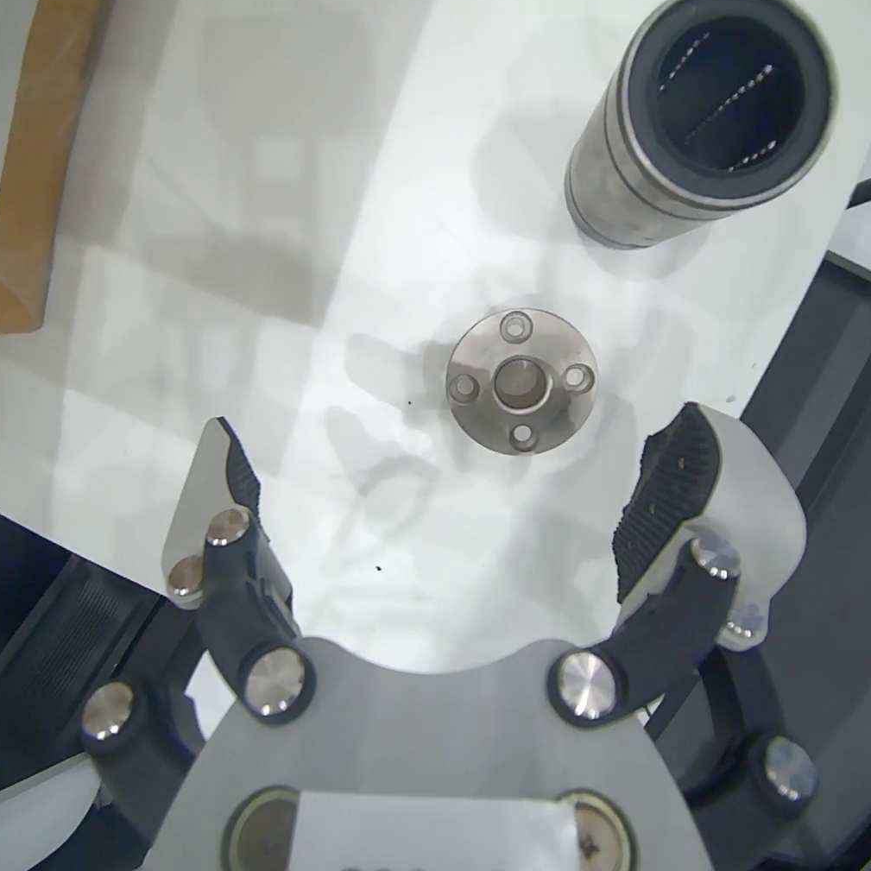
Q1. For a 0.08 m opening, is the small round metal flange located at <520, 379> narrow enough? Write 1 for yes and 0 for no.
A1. 1

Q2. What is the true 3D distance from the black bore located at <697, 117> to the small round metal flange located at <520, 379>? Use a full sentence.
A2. The direct distance between the black bore located at <697, 117> and the small round metal flange located at <520, 379> works out to 0.101 m.

